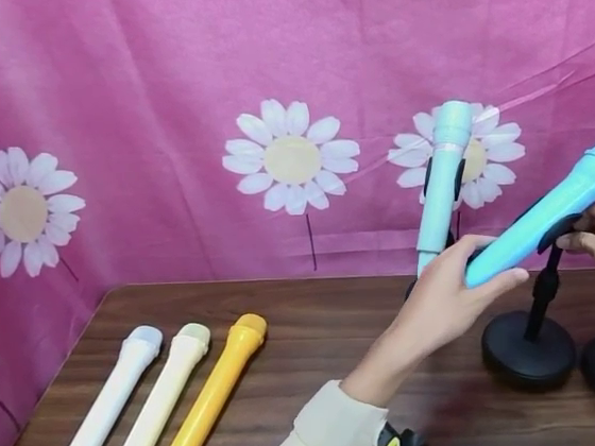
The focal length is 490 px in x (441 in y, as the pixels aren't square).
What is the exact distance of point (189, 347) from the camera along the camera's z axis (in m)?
0.683

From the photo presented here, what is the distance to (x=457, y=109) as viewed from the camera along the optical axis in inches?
21.76

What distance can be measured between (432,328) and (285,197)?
0.365 m

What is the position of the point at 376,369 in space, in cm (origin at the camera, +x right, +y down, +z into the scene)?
(6.6, 13.5, 40.1)

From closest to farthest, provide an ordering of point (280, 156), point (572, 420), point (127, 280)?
1. point (572, 420)
2. point (280, 156)
3. point (127, 280)

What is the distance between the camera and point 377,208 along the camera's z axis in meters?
0.728

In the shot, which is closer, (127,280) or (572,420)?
(572,420)

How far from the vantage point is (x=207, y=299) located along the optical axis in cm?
81.4

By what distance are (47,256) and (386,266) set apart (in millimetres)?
482

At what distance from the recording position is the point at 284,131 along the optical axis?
659 mm

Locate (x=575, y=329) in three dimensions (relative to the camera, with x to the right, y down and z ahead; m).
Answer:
(0.364, 0.156, 0.600)

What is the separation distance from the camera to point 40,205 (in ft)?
2.323

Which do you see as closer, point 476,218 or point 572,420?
point 572,420

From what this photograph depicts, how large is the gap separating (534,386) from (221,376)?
1.297 ft

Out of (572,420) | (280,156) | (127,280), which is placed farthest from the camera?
(127,280)

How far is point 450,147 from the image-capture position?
0.541 metres

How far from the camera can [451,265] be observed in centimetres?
43.5

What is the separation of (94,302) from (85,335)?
0.217 ft

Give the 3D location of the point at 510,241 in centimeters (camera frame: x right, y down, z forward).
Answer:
(20.4, 1.9, 44.5)

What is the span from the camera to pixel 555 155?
2.053ft

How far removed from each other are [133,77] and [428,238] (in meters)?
0.407

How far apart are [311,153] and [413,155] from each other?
5.65 inches
